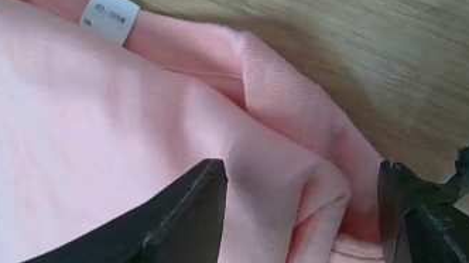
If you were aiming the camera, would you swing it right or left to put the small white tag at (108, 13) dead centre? left
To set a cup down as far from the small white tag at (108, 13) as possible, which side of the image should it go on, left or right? right
